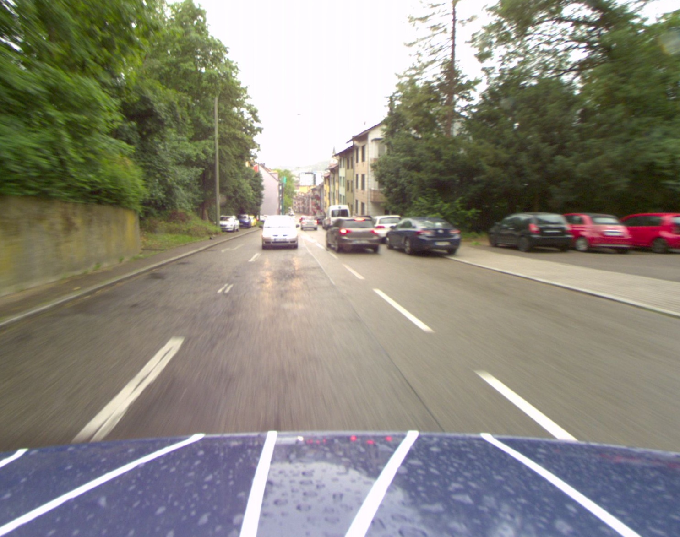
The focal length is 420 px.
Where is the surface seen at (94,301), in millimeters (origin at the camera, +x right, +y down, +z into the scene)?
(-5180, 709, 8121)

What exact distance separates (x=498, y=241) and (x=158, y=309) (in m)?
15.1

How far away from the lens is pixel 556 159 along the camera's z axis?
21.1m

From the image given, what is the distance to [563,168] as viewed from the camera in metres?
19.6

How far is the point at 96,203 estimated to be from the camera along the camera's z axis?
36.1 feet

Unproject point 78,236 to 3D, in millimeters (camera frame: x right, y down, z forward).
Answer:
(-6778, -776, 9771)

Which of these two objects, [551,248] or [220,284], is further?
[551,248]

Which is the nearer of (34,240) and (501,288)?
(34,240)

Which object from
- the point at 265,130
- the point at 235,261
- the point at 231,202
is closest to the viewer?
the point at 235,261

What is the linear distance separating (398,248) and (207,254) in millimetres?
8200

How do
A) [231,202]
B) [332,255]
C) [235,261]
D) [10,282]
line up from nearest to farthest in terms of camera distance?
1. [10,282]
2. [235,261]
3. [332,255]
4. [231,202]

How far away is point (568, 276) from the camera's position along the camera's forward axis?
39.2 feet

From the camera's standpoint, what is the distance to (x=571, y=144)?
19.6m

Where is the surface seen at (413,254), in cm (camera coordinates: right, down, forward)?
(260, -58, 1660)

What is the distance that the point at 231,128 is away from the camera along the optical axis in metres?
32.7

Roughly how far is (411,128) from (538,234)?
1585 centimetres

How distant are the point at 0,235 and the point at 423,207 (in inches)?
828

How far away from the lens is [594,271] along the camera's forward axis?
12651 mm

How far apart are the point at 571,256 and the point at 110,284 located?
14968 mm

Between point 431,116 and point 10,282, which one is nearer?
point 10,282

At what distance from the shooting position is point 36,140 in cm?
741

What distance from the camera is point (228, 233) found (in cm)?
3261

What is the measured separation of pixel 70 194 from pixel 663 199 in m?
31.8
